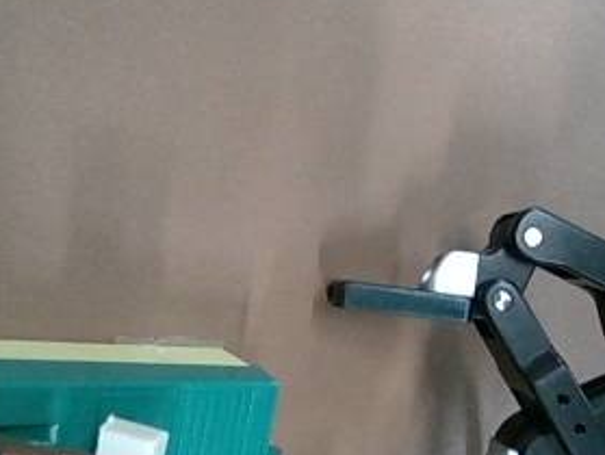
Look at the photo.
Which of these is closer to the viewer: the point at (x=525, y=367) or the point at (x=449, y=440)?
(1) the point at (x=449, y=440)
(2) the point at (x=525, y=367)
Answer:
2
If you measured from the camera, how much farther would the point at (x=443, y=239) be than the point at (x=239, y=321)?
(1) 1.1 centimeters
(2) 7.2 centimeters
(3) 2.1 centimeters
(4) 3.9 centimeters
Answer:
4
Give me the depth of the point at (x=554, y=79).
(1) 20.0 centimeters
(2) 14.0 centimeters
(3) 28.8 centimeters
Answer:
3
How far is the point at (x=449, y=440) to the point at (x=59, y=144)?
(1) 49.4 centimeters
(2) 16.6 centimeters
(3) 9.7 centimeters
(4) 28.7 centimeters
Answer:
2
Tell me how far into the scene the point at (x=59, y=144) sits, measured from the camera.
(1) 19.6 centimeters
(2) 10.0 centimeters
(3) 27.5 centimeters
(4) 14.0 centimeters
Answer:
1
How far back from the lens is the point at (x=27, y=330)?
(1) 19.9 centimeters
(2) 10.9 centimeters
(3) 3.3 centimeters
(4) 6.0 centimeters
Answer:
1
